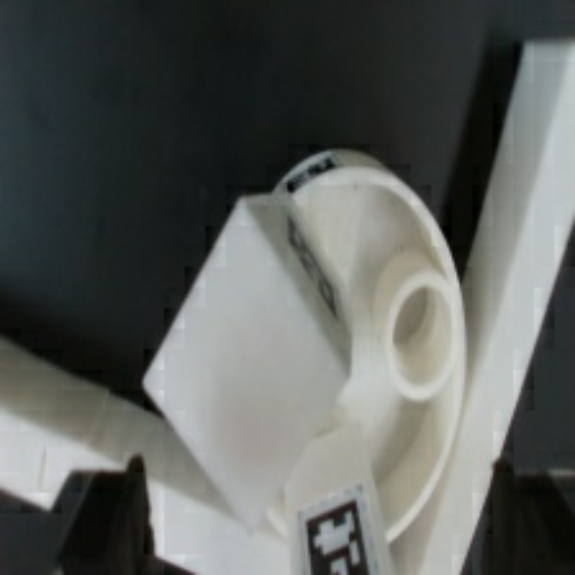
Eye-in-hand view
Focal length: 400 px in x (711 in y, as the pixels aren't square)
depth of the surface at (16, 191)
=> 7.1 inches.
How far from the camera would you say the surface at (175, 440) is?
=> 7.7 inches.
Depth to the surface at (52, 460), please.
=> 6.7 inches.
